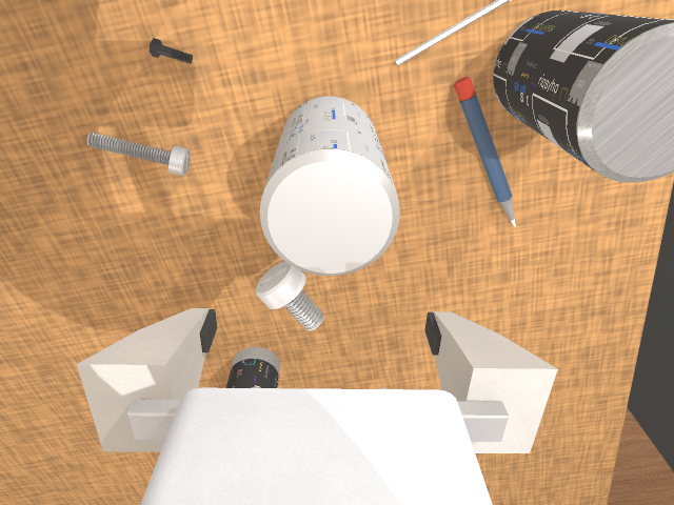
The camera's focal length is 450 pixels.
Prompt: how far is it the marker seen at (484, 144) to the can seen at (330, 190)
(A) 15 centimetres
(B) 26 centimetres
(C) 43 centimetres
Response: A

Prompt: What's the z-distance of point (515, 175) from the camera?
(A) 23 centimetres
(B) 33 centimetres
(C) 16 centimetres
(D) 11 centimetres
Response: B

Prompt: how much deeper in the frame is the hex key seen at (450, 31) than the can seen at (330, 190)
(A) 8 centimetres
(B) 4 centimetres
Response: A

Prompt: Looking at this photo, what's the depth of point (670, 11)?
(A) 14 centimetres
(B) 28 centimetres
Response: B

